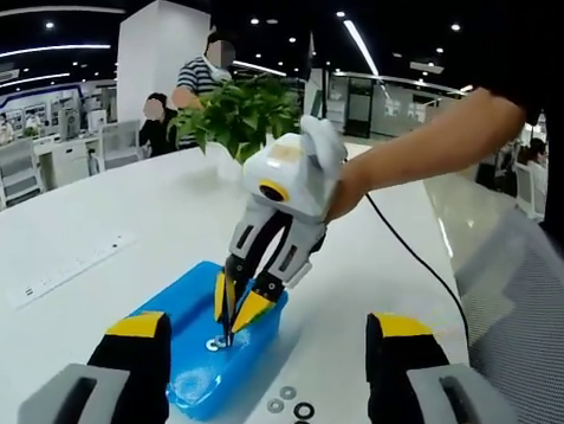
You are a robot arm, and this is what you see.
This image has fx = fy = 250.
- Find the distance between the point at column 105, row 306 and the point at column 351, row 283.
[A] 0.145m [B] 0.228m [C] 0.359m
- [C]
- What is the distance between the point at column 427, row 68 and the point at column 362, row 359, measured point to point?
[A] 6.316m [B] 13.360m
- [A]
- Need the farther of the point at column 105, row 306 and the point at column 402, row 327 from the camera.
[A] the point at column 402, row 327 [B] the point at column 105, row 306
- [B]
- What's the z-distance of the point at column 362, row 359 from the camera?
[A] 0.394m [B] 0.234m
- [B]
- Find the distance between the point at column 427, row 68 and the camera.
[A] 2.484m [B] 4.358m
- [B]
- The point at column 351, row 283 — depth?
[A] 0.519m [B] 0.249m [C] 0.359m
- [C]
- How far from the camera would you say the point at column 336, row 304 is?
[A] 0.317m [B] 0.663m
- [A]
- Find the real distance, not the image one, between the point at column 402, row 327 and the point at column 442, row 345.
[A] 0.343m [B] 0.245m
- [B]
